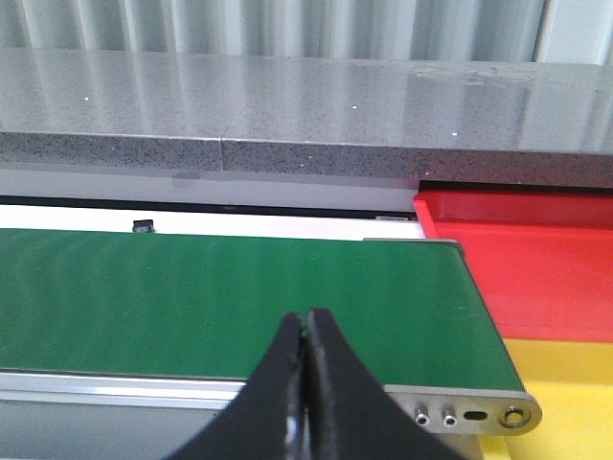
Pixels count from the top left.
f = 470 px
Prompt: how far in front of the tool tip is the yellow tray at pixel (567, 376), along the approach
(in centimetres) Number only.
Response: 17.6

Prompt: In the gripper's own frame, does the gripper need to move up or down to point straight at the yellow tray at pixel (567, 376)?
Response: down

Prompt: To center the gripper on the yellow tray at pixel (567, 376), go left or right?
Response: right

